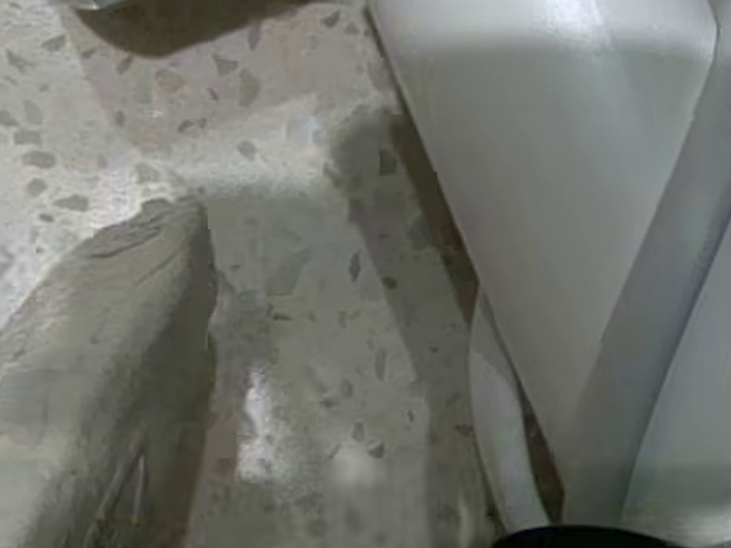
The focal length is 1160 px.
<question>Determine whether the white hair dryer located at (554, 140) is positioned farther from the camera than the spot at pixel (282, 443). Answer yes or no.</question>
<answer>No.</answer>
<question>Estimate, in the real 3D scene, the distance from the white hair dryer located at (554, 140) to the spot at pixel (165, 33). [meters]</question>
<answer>I get 0.068 meters.</answer>
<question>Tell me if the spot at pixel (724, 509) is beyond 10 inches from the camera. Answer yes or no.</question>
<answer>No.</answer>
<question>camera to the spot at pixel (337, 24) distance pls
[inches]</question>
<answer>6.3 inches from the camera.</answer>
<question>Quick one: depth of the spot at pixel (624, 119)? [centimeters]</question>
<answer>Somewhere near 10.7 centimeters.</answer>
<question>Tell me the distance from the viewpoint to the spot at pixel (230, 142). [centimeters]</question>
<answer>It's roughly 15.9 centimeters from the lens.</answer>
